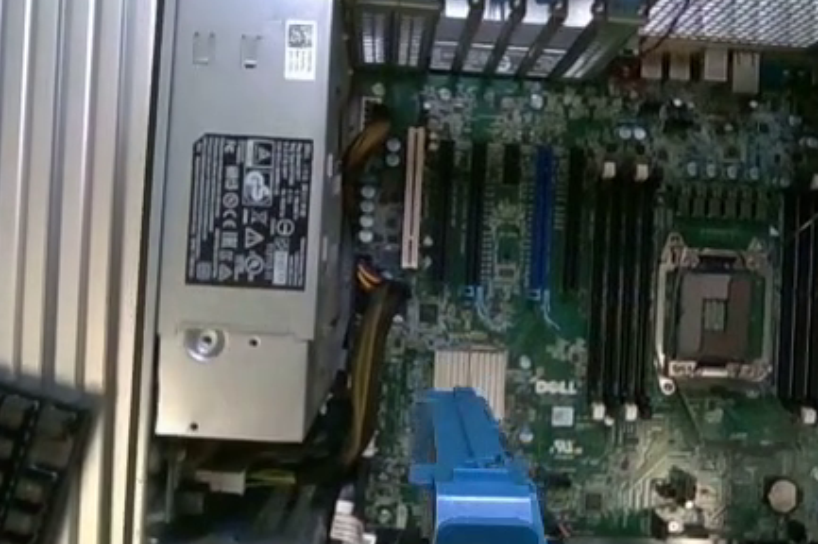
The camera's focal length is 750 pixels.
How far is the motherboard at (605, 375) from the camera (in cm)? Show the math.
True size ~ 28.7 cm
Edges: (605, 84), (605, 533)
Size in pixels = 533 - 84 = 449 px
Depth = focal length * true size / size in pixels = 750 * 28.7 / 449 = 47.9 cm
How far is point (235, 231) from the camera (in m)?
0.32
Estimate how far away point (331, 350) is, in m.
0.38
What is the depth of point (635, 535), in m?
0.47
